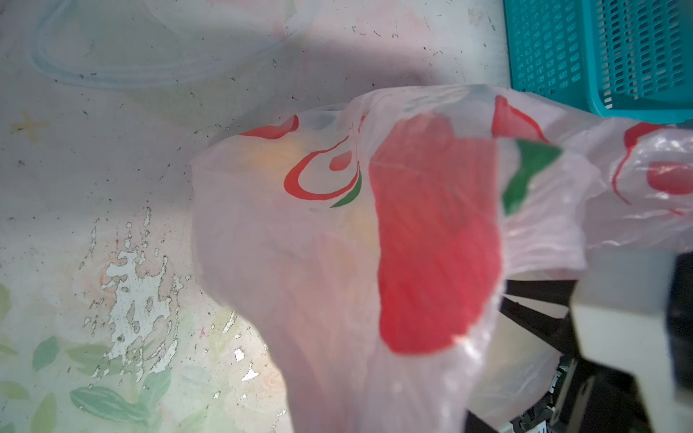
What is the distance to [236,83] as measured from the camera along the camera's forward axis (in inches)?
9.93

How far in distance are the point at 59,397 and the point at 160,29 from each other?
1.070 feet

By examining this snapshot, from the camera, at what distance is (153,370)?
0.234 m

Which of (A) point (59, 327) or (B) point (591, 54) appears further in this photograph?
(B) point (591, 54)

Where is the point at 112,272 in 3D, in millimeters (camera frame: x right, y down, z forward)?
(-207, 30, 223)

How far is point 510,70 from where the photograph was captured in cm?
36.9

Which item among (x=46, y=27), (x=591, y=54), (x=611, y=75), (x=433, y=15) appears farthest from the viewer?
(x=611, y=75)

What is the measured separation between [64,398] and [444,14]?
1.908 feet

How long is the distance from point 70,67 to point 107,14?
0.182 feet

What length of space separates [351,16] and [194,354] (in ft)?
1.289

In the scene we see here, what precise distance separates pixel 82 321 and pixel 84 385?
2.14 inches

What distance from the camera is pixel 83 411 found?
218 millimetres

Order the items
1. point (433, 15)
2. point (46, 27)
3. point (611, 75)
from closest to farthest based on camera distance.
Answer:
point (46, 27)
point (433, 15)
point (611, 75)

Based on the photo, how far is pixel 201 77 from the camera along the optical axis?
0.795ft

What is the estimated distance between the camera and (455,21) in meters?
0.338

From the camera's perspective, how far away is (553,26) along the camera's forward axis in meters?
0.301

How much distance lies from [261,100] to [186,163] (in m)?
0.099

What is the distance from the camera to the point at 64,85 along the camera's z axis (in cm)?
21.1

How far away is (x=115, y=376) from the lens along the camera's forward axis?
225 millimetres

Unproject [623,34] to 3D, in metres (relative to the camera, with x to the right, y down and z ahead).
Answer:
(0.465, -0.308, 0.399)

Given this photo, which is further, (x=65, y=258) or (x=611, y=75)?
(x=611, y=75)

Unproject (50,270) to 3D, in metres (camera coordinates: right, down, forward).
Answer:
(-0.248, 0.026, 0.209)

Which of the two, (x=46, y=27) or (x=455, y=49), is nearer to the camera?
(x=46, y=27)
